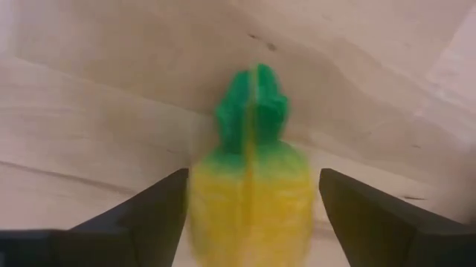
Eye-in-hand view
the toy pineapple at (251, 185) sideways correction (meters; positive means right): -0.005
